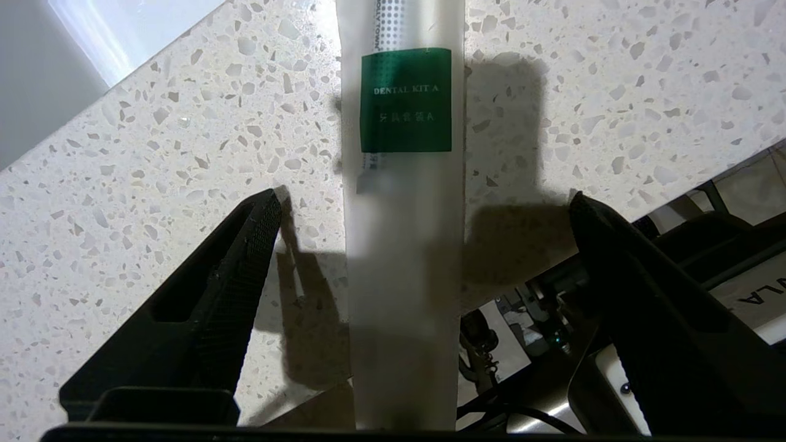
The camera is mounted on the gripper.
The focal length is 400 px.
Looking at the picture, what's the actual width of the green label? 2.6 centimeters
